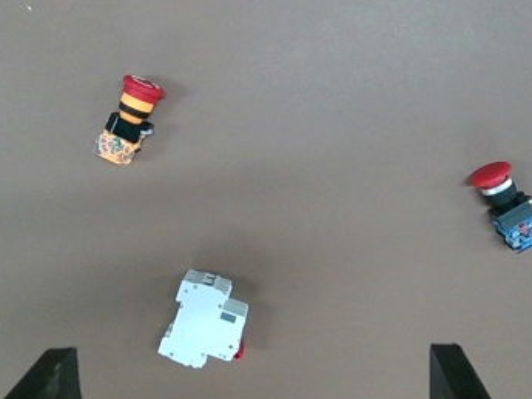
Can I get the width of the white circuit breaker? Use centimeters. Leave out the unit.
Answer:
6.2
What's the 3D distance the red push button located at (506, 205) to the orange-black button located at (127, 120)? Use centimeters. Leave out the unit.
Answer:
34.8
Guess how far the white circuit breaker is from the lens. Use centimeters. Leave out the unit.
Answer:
53.5
